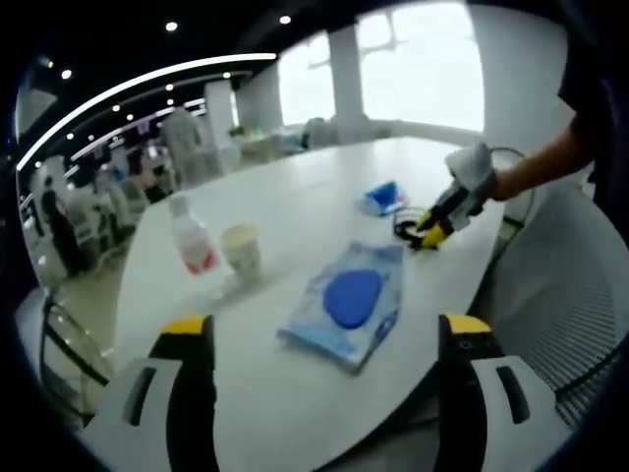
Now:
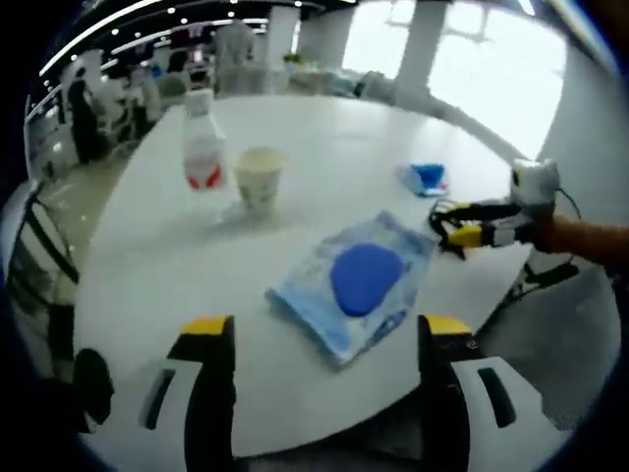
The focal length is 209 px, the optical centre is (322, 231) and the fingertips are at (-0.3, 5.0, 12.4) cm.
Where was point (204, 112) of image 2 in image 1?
[186, 210]
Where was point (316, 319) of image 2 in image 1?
[323, 339]
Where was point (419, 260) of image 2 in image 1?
[394, 266]
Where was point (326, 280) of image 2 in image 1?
[322, 309]
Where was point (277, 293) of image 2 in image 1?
[285, 330]
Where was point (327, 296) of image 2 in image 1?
[326, 320]
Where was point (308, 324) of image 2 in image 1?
[317, 345]
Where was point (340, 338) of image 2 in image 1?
[348, 347]
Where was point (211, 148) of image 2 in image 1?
[199, 236]
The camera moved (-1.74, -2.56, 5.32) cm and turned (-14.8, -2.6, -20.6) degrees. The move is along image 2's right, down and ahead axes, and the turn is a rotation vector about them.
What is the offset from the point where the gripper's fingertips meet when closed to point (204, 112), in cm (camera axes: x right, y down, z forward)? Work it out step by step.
In image 1: (186, 210)
Lens distortion: too large to triangulate
Depth by eye: about 16.7 cm
Right of the camera: about -12.4 cm
Down from the camera: about -12.5 cm
From the fingertips = (right, down, depth) - fingertips = (-12.4, -12.5, 16.7) - (-0.3, 5.0, 12.4) = (-12.1, -17.5, 4.3) cm
Is that point where the fingertips would close? no
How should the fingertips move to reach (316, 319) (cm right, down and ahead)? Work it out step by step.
In image 1: (323, 339)
Lens distortion: too large to triangulate
Depth by eye: about 18.9 cm
Right of the camera: about -0.6 cm
Down from the camera: about 8.4 cm
From the fingertips = (right, down, depth) - fingertips = (-0.6, 8.4, 18.9) - (-0.3, 5.0, 12.4) = (-0.3, 3.4, 6.5) cm
Is that point where the fingertips would close? no
